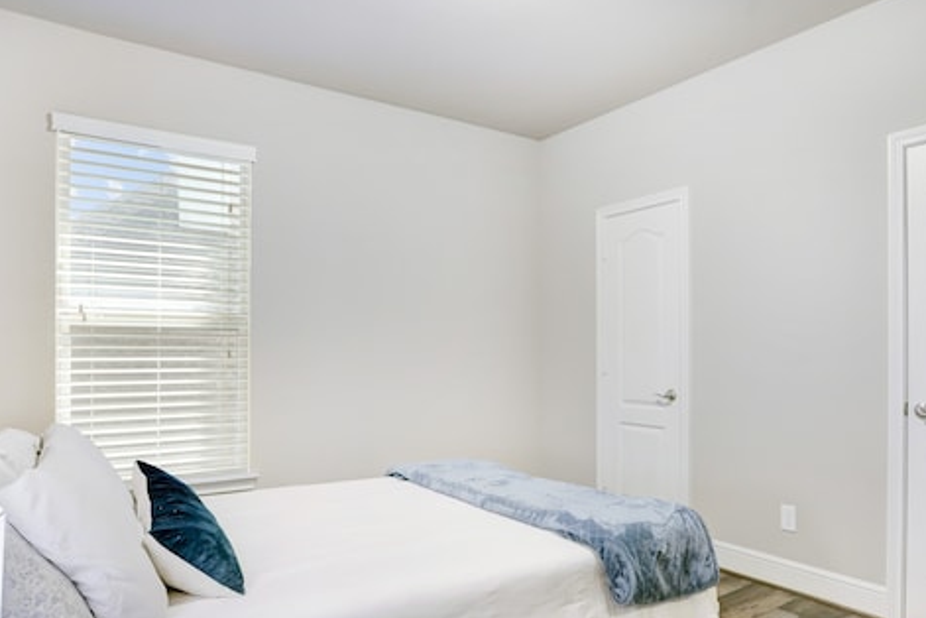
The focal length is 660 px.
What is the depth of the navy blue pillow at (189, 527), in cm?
173.7
